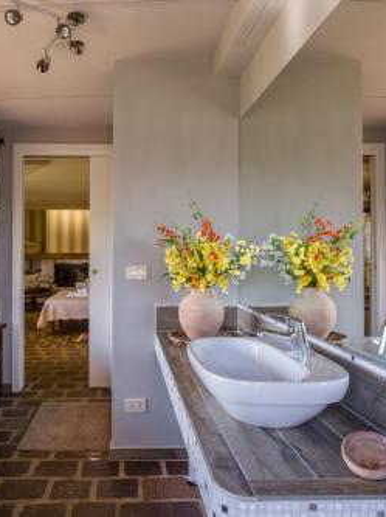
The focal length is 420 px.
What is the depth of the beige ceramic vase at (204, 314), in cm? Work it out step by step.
Edge pixels: (193, 289), (193, 339)
Actual size ≈ 29.1 cm
Size in pixels = 339 - 289 = 50 px
Distance from the camera = focal length · actual size / size in pixels = 420 · 29.1 / 50 = 244.4 cm
